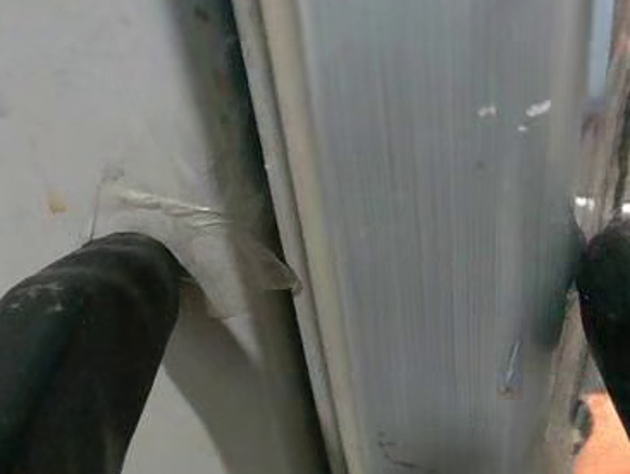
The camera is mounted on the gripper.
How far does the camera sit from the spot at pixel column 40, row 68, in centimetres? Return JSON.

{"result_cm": 8.7}

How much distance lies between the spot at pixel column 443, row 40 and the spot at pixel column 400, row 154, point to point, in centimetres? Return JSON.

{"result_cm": 1.3}

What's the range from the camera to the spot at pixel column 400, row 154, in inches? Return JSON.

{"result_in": 2.9}

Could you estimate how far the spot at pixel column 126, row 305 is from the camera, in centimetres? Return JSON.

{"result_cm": 8.2}

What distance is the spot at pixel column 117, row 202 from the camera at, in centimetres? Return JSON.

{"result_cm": 9.7}

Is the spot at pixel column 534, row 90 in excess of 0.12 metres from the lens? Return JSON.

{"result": false}

